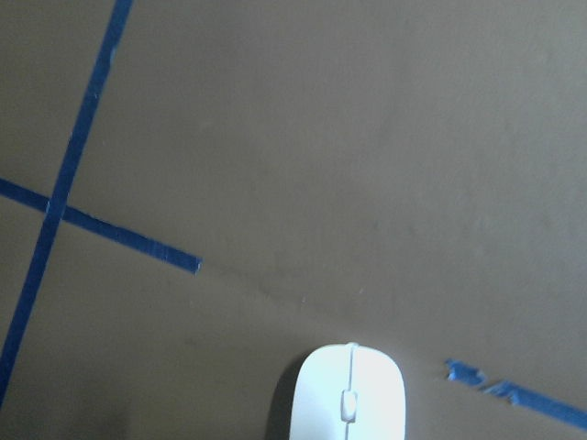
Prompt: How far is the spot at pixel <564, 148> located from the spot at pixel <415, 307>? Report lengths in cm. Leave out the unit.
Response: 11.1

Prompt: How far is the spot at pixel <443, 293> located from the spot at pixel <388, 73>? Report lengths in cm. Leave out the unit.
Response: 11.9

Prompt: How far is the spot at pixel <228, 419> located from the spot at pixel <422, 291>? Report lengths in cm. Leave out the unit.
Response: 13.2

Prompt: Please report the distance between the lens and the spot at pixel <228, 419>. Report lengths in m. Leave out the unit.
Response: 0.246

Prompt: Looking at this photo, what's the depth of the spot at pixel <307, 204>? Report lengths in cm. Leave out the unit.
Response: 23.1

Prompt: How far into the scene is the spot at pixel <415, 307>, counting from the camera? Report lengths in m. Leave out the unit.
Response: 0.229

